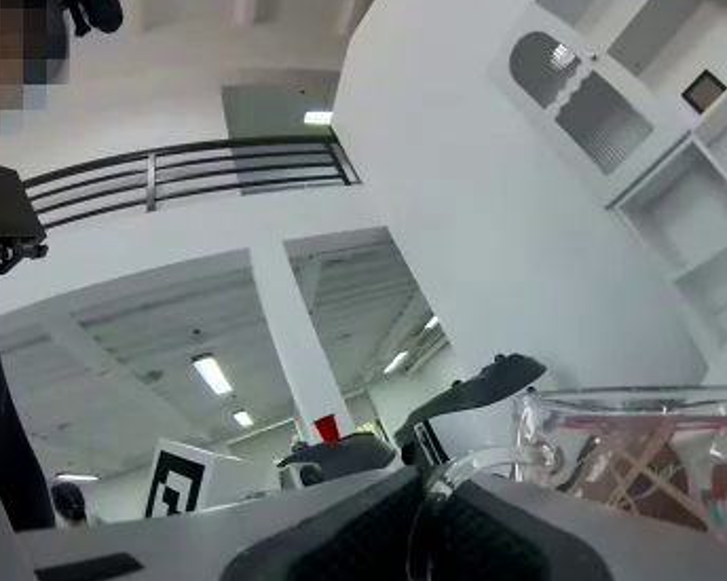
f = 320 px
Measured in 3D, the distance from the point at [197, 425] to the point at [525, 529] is 591 cm.
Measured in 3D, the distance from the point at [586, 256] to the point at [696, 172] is 49 cm.
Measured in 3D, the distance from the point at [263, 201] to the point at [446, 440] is 191 cm.
